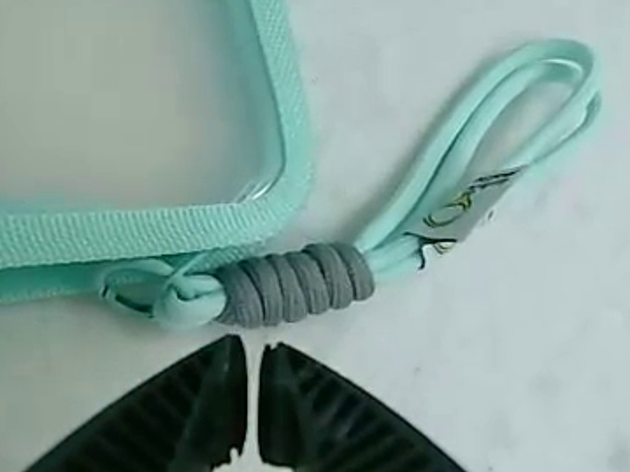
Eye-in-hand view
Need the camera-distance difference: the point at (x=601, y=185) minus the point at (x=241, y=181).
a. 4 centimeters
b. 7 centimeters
a.
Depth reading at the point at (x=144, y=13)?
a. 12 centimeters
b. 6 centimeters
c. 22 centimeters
c.
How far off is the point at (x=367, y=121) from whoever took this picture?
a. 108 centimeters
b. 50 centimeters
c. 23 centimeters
c.
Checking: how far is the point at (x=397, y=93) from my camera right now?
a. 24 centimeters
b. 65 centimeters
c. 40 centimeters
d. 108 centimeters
a.
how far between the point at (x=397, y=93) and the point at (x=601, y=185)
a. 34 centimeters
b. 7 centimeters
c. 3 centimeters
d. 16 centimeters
b.
